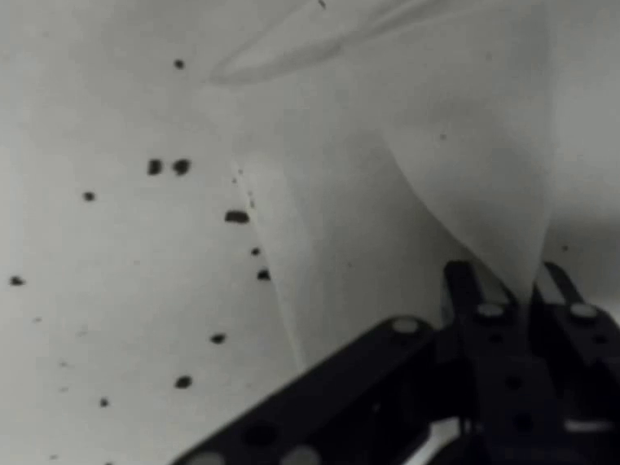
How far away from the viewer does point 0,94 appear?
176mm

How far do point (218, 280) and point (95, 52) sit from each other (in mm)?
72

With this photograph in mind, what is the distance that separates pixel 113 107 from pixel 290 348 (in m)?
0.09

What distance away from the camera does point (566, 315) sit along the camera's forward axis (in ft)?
0.42

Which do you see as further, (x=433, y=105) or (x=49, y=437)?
(x=49, y=437)

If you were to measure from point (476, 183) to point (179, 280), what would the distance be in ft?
0.30

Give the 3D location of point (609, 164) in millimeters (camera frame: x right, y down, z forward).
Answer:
(90, -20, 171)

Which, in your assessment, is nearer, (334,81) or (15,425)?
(334,81)

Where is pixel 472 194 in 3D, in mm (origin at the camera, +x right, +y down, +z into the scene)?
(46, -11, 165)

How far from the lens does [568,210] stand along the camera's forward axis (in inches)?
6.83

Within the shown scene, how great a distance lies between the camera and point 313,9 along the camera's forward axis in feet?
0.55

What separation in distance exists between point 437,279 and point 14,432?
0.445 feet

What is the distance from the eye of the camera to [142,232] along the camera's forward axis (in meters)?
0.18

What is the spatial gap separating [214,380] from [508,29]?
0.14 m

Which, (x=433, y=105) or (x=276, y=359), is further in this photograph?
(x=276, y=359)

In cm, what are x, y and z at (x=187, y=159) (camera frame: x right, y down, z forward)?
(-3.4, -2.1, 17.7)

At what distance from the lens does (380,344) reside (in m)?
0.11

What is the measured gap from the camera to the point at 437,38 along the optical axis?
0.532ft

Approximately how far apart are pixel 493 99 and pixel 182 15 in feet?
0.29

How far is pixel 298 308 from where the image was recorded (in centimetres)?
18.4

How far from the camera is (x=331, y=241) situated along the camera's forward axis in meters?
0.18
